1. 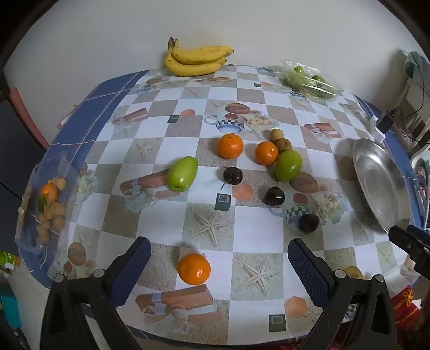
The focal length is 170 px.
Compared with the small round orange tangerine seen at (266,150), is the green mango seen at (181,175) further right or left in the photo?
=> left
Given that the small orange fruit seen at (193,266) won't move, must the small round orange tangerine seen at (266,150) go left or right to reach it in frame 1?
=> left
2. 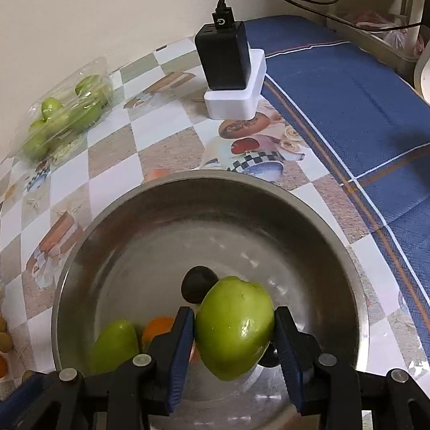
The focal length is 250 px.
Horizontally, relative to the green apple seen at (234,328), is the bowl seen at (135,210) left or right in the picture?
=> left
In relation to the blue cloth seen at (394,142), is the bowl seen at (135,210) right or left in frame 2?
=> left
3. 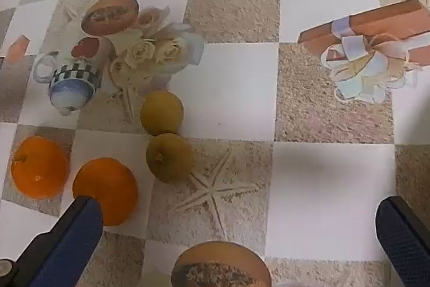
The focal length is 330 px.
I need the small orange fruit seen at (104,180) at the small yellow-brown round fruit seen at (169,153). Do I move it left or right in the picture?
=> right
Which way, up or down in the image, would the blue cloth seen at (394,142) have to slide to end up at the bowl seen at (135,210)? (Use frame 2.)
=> down
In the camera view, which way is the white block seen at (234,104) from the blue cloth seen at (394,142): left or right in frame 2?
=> left
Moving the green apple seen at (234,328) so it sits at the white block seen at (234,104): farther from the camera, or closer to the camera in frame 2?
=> farther
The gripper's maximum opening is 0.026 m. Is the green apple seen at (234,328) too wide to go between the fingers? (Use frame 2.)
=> yep
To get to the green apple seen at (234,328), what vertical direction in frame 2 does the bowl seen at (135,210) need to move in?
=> down
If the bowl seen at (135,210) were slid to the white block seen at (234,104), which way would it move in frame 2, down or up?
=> up
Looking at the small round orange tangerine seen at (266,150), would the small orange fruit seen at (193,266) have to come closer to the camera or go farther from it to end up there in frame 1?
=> farther
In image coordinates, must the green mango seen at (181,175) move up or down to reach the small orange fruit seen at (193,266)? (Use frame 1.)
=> down
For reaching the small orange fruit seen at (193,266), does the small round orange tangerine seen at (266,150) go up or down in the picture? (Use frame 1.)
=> down
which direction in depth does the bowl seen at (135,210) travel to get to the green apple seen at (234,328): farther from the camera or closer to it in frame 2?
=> closer
